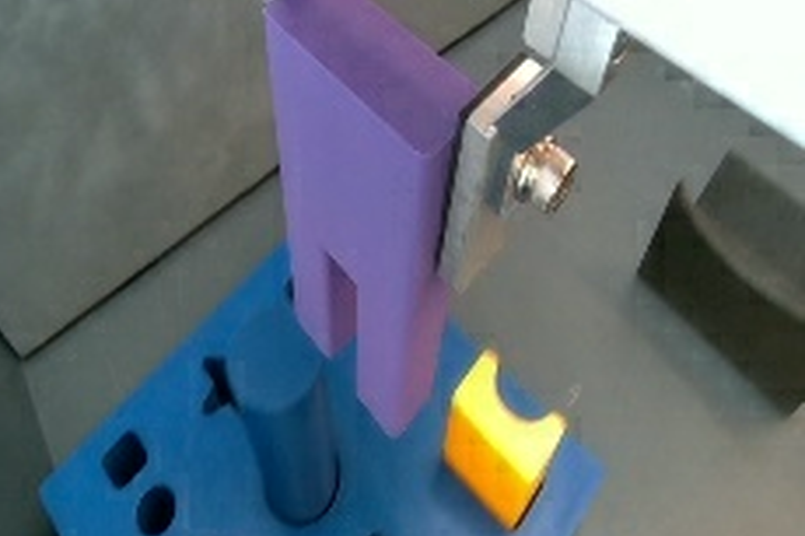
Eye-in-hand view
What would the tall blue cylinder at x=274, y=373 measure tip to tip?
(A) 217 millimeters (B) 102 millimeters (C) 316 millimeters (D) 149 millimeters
(B)
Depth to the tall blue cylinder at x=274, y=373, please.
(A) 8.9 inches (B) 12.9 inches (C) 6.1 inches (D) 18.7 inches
(A)
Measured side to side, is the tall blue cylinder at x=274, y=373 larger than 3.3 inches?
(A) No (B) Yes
(A)
